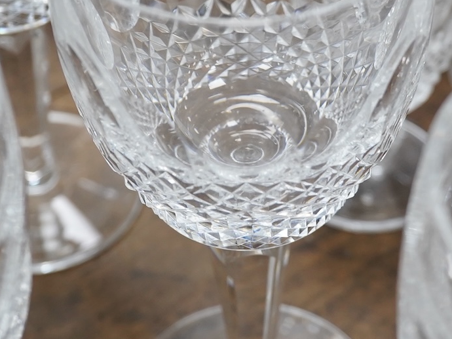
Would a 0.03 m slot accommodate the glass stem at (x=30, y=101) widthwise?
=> yes
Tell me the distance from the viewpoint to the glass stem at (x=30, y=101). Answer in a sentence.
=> The glass stem at (x=30, y=101) has a depth from the camera of 55.7 cm.
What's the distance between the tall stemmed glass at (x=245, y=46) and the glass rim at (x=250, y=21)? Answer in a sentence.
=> The distance of the tall stemmed glass at (x=245, y=46) from the glass rim at (x=250, y=21) is about 5.0 cm.
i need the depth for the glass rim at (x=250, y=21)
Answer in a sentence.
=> Looking through the camera, the glass rim at (x=250, y=21) is about 35.0 cm away.
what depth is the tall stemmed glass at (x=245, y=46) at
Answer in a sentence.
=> The tall stemmed glass at (x=245, y=46) lies at roughly 40.0 cm from the camera.
